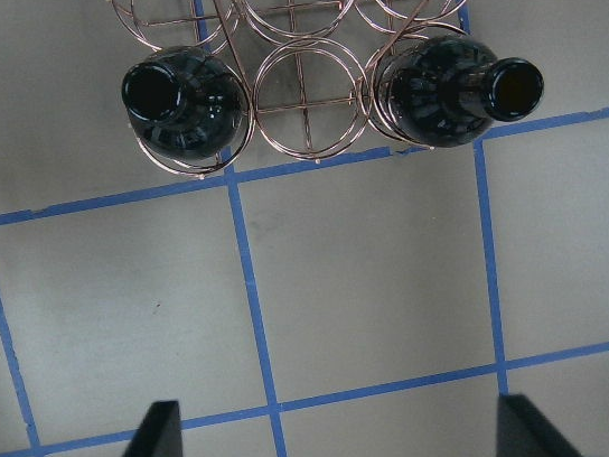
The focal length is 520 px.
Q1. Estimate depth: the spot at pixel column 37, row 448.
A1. 53.0 cm

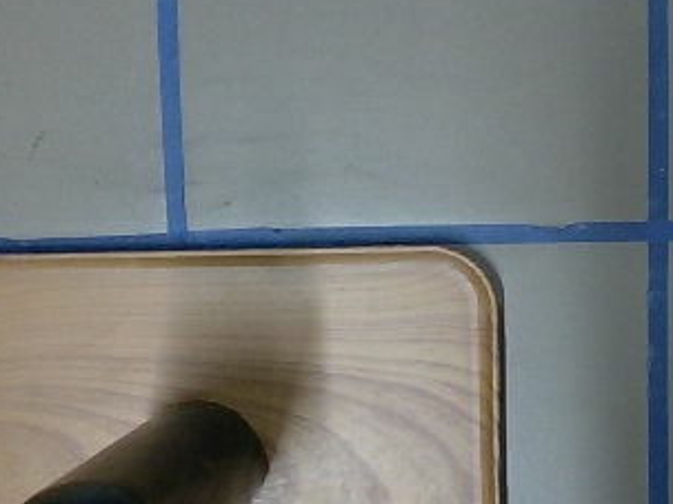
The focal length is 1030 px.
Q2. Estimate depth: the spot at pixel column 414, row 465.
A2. 52.8 cm

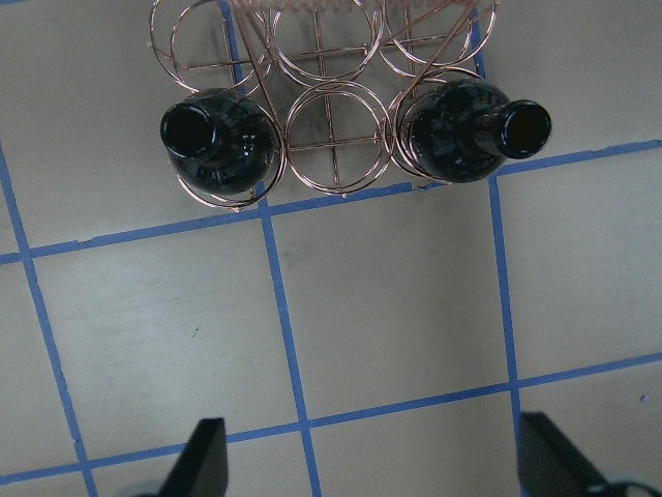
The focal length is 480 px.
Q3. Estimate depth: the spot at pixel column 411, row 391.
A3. 52.9 cm

